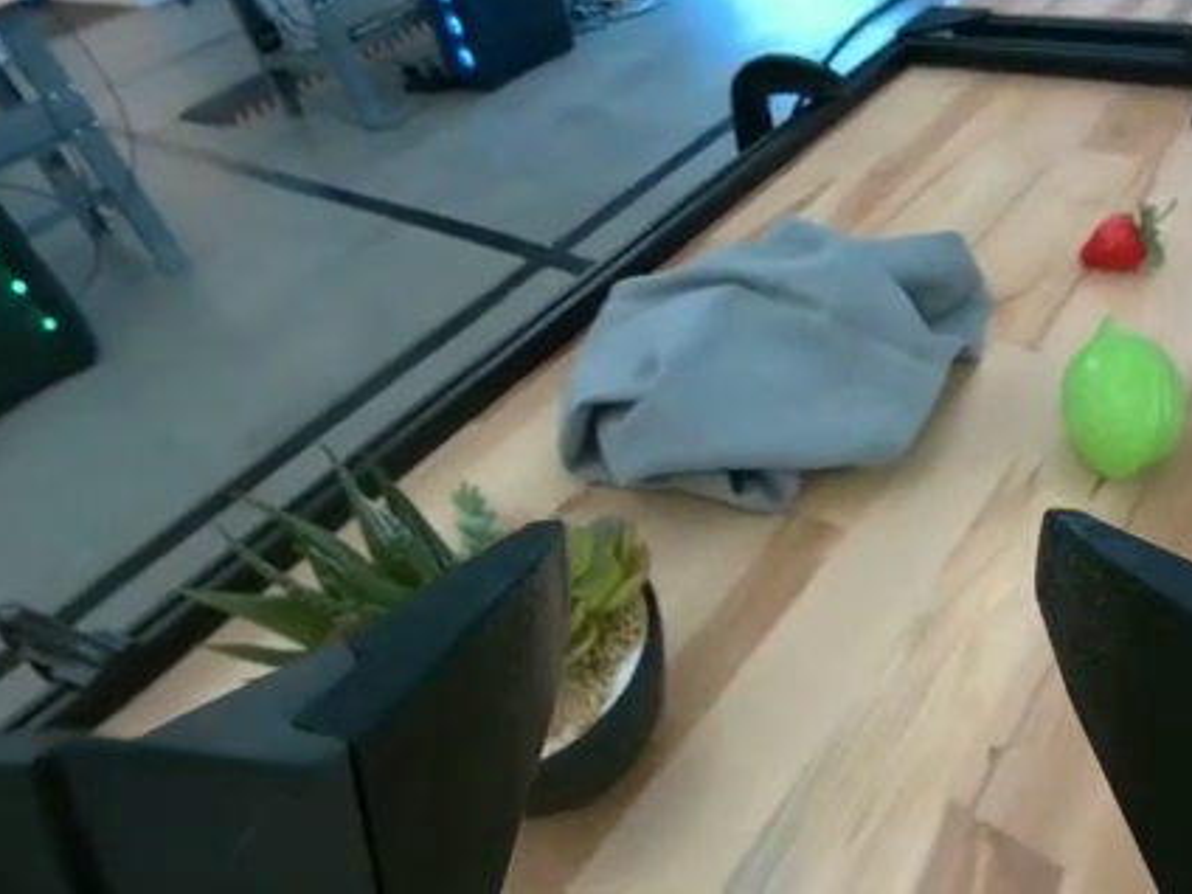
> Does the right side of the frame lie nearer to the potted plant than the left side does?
No.
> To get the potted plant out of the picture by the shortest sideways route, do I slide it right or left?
Left.
